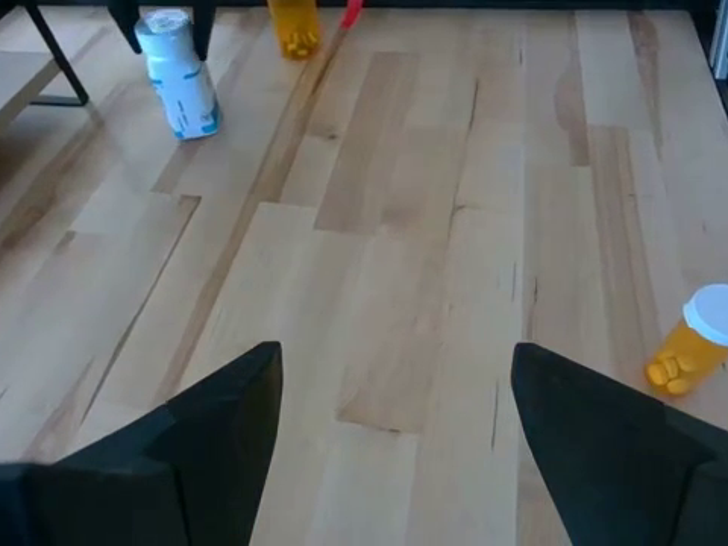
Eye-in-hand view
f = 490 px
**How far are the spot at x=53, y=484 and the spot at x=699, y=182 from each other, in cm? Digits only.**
38

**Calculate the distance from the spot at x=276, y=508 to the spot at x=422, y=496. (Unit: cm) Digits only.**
7

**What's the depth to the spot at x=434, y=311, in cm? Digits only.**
28

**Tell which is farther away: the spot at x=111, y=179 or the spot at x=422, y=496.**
spot at x=111, y=179

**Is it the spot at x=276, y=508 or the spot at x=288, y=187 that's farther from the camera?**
spot at x=288, y=187

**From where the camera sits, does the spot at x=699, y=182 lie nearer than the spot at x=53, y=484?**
no

